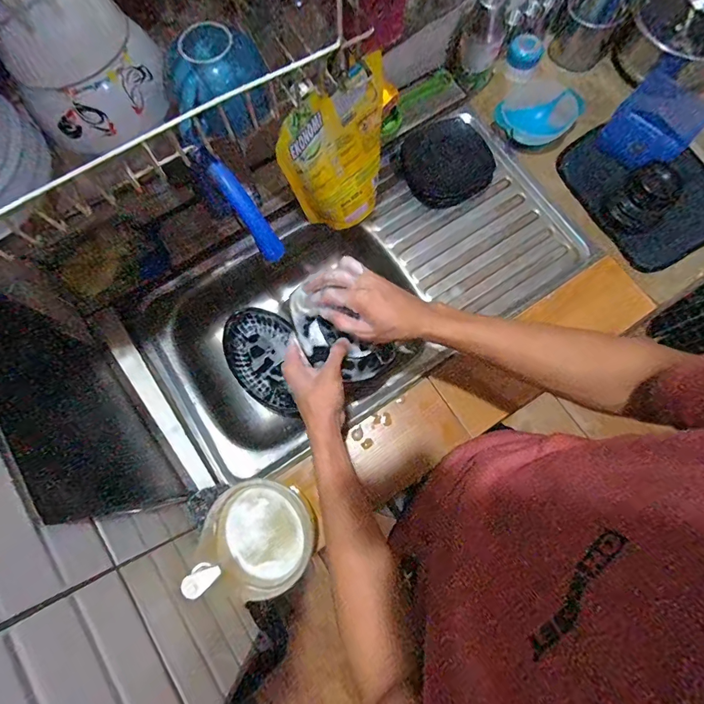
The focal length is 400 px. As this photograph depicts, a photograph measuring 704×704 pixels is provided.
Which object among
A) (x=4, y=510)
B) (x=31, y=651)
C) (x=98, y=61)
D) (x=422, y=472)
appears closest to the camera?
(x=31, y=651)

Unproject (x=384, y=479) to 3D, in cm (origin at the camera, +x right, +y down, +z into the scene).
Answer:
(4.9, 19.0, 59.8)

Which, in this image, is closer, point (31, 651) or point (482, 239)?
point (31, 651)

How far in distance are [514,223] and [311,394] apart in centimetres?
50.5

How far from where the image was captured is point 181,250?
0.693m

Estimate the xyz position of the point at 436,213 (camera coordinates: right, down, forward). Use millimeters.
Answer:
(154, -254, 734)

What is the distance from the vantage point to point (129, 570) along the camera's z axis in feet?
1.302

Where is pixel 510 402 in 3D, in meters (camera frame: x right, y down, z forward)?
(0.247, 0.079, 0.624)

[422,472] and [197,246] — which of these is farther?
[197,246]

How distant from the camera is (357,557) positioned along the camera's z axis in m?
0.399

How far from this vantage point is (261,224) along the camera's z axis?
426 mm

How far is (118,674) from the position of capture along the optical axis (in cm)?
31.6

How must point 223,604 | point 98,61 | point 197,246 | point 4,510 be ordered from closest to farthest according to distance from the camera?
point 4,510, point 98,61, point 223,604, point 197,246

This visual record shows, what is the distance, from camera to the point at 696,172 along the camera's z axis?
707 mm

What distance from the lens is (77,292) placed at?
58.9 cm

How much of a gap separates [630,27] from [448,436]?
78.8 centimetres

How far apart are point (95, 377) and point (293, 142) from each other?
426 mm

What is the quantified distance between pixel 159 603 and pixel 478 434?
46.0 centimetres

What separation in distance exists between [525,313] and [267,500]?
19.70 inches

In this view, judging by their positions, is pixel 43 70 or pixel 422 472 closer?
pixel 43 70

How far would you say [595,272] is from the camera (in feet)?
2.238

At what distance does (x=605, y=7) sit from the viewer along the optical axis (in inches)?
27.12

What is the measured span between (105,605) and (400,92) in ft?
2.967
